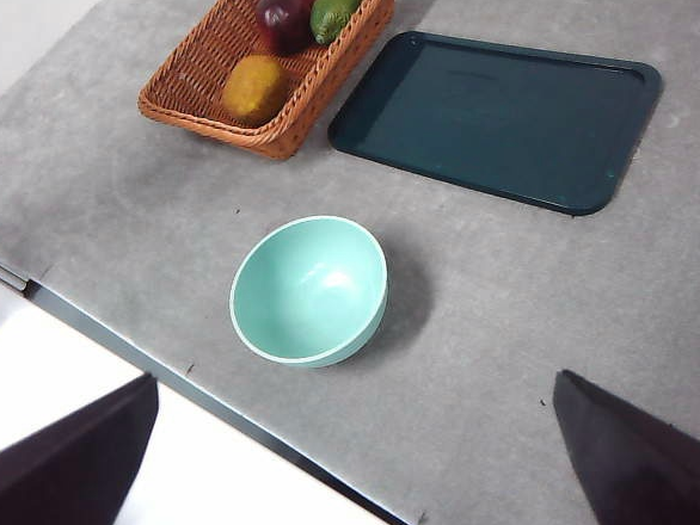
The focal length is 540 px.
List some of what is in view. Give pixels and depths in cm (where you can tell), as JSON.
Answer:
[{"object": "empty mint-green bowl", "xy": [308, 290], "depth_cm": 44.2}, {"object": "basket", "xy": [209, 121]}, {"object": "dark red-purple fruit", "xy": [283, 14], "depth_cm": 56.1}, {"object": "orange-brown fruit", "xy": [253, 88], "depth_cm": 52.1}, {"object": "flat dark green rectangular plate", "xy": [496, 118], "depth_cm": 48.1}, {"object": "green fruit", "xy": [337, 6], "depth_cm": 54.2}]

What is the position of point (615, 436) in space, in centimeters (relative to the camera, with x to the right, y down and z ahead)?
(4.7, 3.1, 9.6)

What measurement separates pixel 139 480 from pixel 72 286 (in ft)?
0.71

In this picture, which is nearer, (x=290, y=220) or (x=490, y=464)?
(x=490, y=464)

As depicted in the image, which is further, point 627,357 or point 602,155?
point 602,155

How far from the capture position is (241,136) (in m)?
0.48

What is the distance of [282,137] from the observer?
19.51 inches

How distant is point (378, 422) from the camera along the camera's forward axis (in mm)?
379

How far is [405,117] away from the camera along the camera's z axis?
20.23 inches

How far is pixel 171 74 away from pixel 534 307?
1.426ft

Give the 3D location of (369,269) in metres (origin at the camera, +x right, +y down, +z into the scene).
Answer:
(0.016, 0.005, 0.423)

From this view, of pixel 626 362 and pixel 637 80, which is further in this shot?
pixel 637 80

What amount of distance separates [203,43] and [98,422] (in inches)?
22.38

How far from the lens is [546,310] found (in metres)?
0.38

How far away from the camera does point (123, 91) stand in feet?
2.23

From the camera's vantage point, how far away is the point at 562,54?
49.3 cm

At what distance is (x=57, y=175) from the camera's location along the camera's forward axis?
0.63 m

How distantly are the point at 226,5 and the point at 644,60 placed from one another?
42.8 centimetres
